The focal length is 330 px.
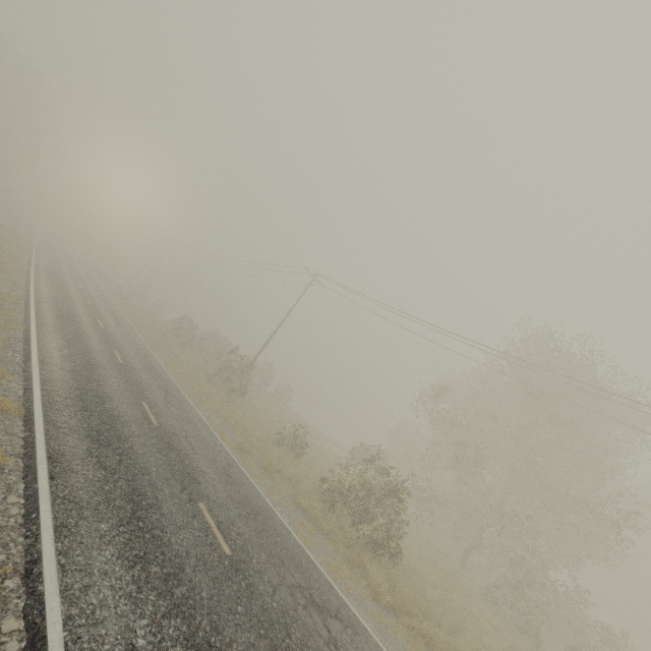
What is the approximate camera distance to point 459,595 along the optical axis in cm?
1498

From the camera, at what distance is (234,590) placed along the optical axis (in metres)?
6.58

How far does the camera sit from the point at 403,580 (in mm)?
12664

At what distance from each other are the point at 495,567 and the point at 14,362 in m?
27.3

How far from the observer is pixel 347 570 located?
35.0 ft

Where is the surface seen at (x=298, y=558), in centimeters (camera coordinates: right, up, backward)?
(-77, -670, -934)

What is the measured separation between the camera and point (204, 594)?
238 inches

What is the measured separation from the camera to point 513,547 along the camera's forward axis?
16.3 meters

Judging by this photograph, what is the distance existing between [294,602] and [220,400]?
15.8 metres

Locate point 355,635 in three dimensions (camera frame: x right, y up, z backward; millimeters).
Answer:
(716, -7386, -7762)

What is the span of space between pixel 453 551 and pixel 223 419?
18042 mm

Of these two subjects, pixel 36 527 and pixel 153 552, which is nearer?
pixel 36 527

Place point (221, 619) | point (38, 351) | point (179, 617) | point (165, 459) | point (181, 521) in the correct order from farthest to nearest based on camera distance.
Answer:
point (38, 351) > point (165, 459) > point (181, 521) > point (221, 619) > point (179, 617)

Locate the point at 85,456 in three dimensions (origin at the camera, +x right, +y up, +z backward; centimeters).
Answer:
(-568, -310, -772)

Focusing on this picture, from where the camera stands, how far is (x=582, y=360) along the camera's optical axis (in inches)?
816

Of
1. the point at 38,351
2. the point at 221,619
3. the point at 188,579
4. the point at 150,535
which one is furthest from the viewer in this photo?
the point at 38,351

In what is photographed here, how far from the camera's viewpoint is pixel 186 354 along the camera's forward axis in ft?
94.4

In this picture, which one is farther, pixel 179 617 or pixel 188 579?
pixel 188 579

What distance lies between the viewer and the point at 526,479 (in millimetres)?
20469

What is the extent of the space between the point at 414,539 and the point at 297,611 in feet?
49.0

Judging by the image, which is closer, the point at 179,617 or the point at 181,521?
the point at 179,617

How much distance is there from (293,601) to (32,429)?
721 centimetres
